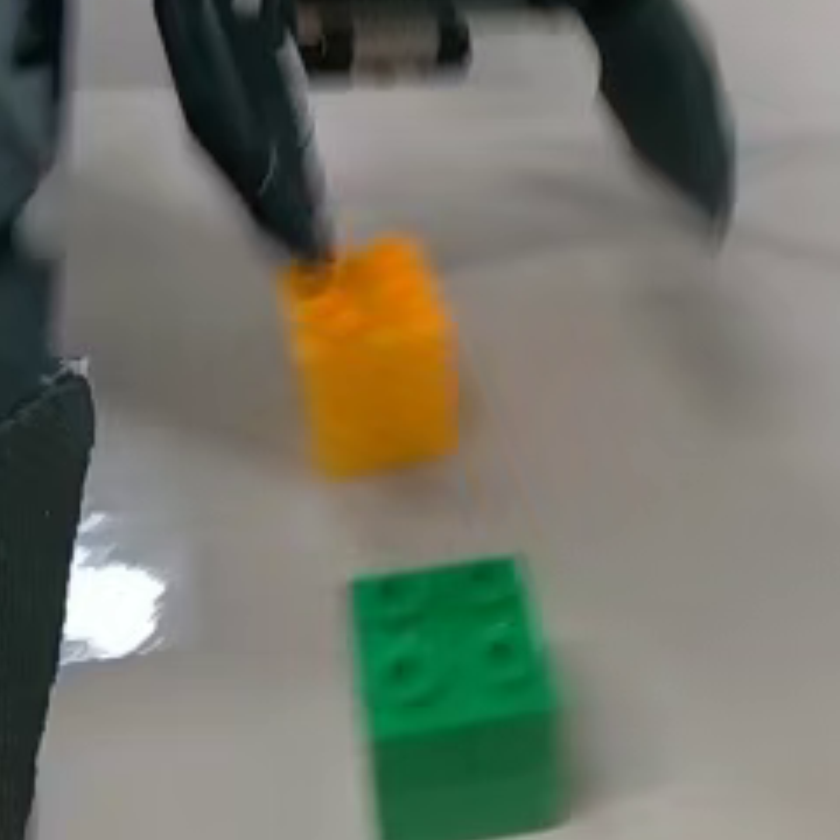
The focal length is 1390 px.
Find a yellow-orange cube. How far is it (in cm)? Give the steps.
Position in the image: (372, 355)
Edges: (353, 245), (396, 472)
Size in pixels = √((396 − 353)² + (472 − 245)²) = 231 px
Actual size ≈ 4.9 cm
Distance = focal length × actual size / size in pixels = 1390 × 4.9 / 231 = 29.5 cm
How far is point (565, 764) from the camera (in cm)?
23.8
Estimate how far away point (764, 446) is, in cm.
29.4
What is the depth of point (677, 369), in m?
0.313
